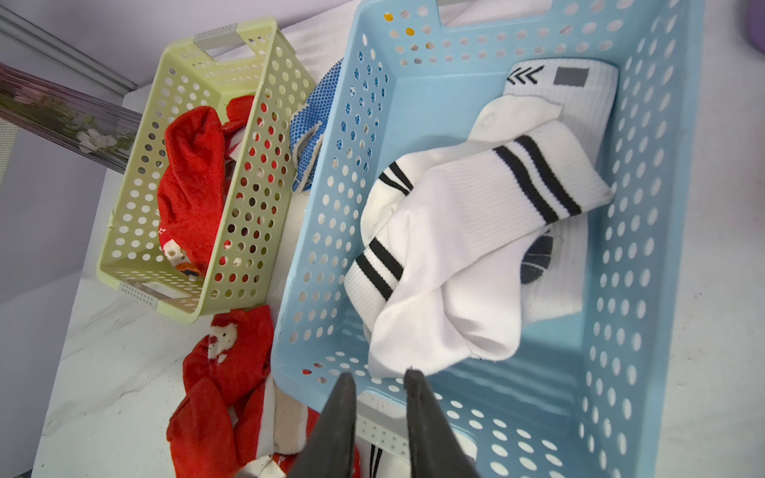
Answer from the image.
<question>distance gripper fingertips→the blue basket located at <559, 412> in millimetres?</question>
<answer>173</answer>
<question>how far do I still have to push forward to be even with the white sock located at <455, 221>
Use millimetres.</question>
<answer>104</answer>
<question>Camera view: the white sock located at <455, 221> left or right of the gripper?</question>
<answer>right</answer>
